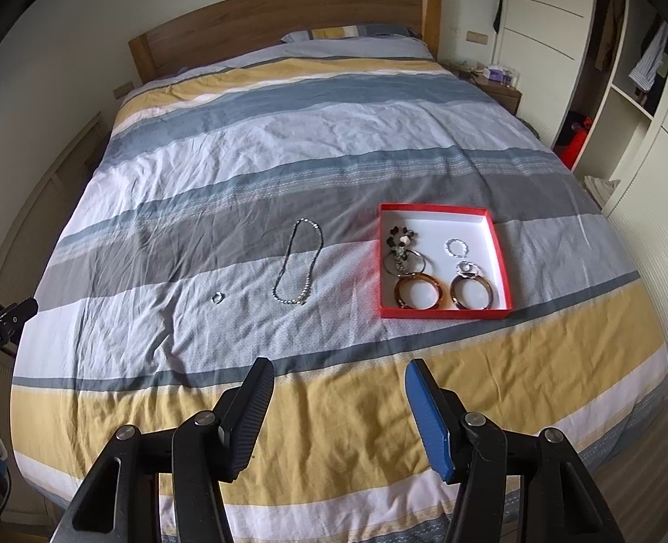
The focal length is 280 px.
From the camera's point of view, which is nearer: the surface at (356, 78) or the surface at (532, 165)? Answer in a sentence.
The surface at (532, 165) is closest.

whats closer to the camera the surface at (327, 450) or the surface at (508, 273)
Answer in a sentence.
The surface at (327, 450) is in front.

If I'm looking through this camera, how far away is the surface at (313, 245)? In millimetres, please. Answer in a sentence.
The surface at (313, 245) sits about 484 millimeters away.

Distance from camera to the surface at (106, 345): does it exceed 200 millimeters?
yes

